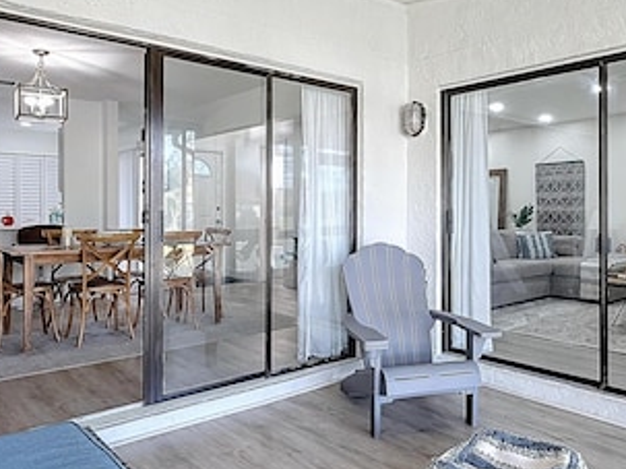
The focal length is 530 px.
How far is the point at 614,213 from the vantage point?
130 inches

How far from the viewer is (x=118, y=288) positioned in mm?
5297

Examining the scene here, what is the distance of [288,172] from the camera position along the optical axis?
12.7 feet

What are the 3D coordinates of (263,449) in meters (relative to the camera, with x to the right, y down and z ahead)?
(-0.24, 1.15, 2.95)

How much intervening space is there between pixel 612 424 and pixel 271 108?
2.97 metres

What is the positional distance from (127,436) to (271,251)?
1417mm

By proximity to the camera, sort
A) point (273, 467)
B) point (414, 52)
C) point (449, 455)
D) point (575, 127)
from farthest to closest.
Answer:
point (414, 52)
point (575, 127)
point (273, 467)
point (449, 455)

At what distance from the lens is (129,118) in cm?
801

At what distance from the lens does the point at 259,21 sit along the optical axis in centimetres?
344

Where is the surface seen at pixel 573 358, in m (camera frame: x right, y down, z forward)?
(1.89, 0.89, 3.69)

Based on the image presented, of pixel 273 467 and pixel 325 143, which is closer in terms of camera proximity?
pixel 273 467

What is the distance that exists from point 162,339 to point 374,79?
243cm

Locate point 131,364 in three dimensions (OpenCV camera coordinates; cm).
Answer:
(-140, 102, 444)

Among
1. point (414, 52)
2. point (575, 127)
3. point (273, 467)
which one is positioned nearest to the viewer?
point (273, 467)

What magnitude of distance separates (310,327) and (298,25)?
2143 mm

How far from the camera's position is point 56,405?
356cm

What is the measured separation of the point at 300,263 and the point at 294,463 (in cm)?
150

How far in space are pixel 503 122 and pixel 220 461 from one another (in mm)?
2990

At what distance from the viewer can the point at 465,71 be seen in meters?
3.84

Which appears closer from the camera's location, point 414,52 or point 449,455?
point 449,455

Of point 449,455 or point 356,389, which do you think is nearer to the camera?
point 449,455

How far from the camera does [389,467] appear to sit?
8.83 feet

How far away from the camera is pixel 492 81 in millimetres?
3771
